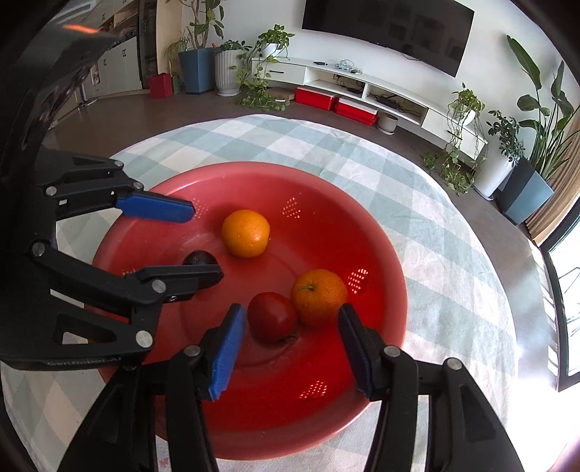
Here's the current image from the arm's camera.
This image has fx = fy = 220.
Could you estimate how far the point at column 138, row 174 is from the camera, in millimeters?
Depth: 230 millimeters.
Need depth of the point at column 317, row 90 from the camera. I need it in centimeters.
It's roughly 156.7 centimeters from the lens.
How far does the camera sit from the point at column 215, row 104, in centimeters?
It's roughly 162.1 centimeters from the lens.
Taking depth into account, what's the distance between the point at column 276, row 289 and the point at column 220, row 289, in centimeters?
Close to 4.3 centimeters.
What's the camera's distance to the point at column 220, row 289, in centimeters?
16.3 centimeters.
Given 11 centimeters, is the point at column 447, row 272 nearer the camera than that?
nope
